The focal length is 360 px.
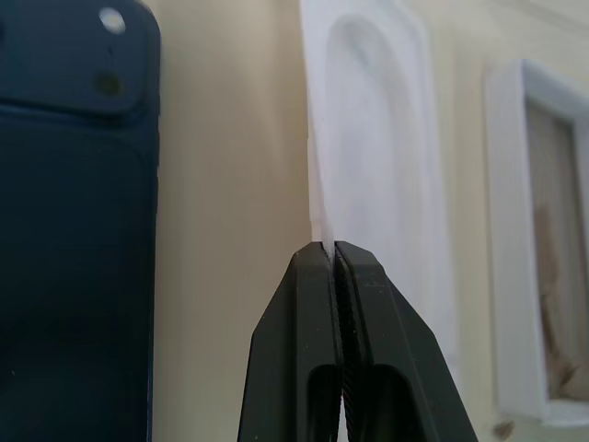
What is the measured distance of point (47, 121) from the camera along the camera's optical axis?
0.091m

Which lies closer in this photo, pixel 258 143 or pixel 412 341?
pixel 412 341

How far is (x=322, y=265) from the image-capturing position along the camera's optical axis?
0.076 m

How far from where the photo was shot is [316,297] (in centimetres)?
6.7

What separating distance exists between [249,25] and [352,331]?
0.115m

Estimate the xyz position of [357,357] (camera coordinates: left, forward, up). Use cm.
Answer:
(-1.0, 6.1, -2.3)

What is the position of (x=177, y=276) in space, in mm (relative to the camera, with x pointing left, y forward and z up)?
(34, 104, -16)

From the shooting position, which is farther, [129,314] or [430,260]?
[430,260]

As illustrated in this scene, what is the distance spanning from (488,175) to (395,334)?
6.09 inches

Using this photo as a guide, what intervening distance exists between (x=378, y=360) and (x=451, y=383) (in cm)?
1.2

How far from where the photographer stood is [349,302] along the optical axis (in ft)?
0.226

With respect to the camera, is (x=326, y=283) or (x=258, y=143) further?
(x=258, y=143)

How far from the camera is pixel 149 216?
9.8 cm

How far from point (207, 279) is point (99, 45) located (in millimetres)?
71

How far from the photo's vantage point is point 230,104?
12.3 cm

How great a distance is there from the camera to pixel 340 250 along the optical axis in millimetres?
85

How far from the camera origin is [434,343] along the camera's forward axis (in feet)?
0.207

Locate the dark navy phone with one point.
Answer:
(74, 229)
